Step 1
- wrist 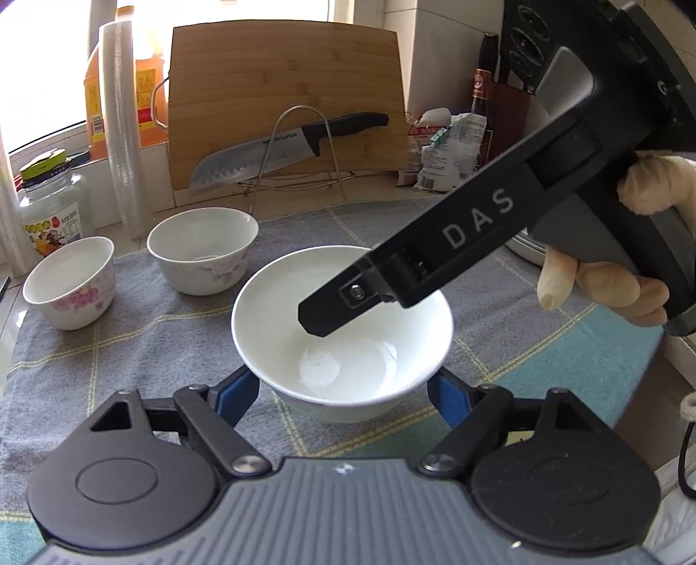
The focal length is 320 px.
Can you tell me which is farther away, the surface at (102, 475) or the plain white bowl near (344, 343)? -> The plain white bowl near (344, 343)
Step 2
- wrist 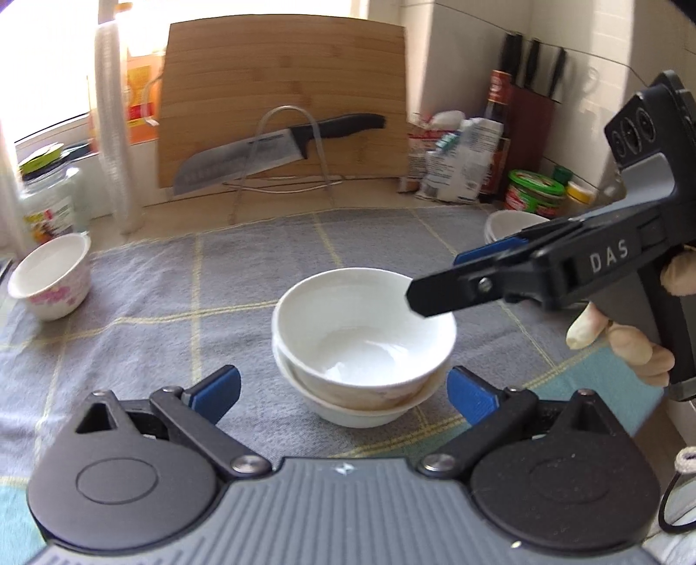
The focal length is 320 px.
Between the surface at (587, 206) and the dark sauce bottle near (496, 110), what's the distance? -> 222 mm
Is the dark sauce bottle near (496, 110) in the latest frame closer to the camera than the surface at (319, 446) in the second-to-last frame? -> No
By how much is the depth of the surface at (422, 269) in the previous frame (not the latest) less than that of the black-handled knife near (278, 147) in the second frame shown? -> 296 mm
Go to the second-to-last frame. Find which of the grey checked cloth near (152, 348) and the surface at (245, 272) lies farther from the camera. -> The surface at (245, 272)
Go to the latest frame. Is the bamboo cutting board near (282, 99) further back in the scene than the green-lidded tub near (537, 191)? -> No
